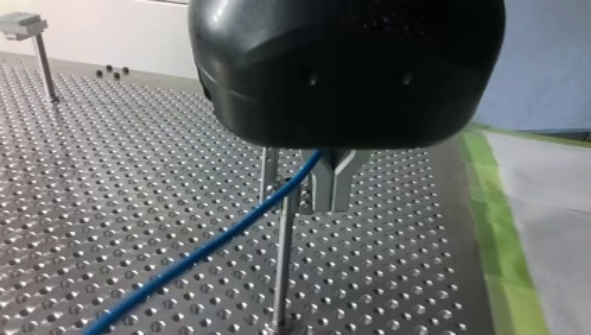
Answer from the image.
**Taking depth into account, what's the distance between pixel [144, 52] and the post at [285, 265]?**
81.2 centimeters

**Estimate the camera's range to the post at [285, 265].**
26.6 centimeters

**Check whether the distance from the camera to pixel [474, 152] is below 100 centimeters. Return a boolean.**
true

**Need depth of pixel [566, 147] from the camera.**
62.3 centimeters

